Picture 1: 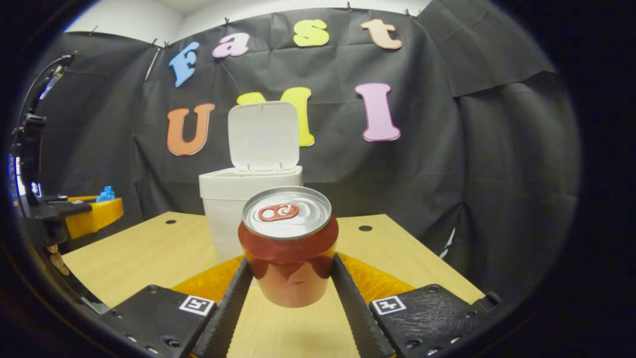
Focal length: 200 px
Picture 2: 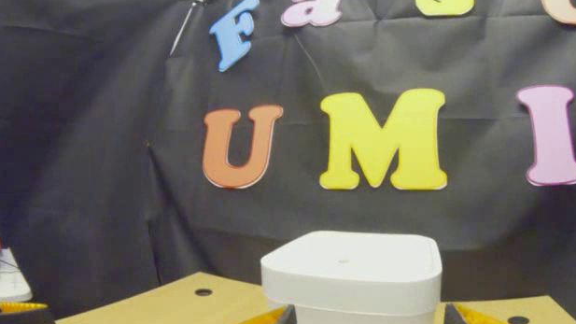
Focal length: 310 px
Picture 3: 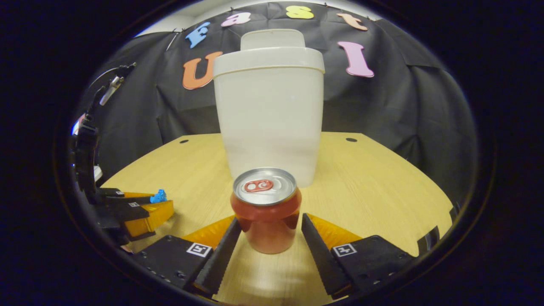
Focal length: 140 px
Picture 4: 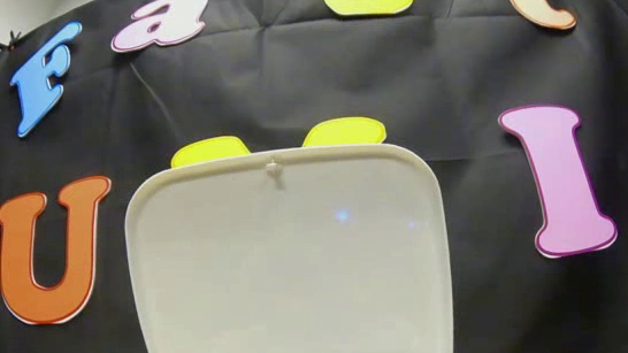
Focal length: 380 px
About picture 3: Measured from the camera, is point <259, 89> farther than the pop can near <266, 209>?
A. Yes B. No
A. Yes
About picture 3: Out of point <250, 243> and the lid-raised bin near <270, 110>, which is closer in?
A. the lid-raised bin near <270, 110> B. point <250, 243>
B. point <250, 243>
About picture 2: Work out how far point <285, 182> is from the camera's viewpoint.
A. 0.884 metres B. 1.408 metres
A. 0.884 metres
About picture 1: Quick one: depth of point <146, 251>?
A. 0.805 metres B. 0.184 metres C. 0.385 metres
C. 0.385 metres
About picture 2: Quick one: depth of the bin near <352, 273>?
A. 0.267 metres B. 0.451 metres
A. 0.267 metres
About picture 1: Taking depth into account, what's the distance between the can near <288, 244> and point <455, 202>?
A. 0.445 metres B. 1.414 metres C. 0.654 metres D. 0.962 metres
D. 0.962 metres
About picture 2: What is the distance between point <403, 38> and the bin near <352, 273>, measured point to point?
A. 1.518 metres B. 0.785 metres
B. 0.785 metres
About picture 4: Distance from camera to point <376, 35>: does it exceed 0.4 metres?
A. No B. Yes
B. Yes
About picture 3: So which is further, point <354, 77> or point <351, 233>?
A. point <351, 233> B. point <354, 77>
B. point <354, 77>
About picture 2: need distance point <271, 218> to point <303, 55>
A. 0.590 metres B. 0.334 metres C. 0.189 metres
A. 0.590 metres
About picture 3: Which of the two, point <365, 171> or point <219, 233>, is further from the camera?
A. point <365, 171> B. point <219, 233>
A. point <365, 171>
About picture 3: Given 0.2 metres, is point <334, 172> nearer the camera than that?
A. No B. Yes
A. No
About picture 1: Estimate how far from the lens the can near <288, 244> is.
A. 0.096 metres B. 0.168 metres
A. 0.096 metres
